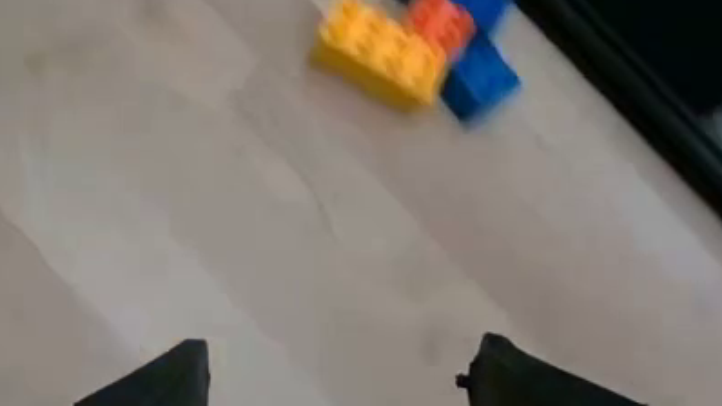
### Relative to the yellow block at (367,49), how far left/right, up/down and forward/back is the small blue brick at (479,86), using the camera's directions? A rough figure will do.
Right: 2 in, down: 1 in, forward: 1 in.

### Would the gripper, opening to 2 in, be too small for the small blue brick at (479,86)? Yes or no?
No.

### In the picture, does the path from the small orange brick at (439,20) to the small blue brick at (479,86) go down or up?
Down.

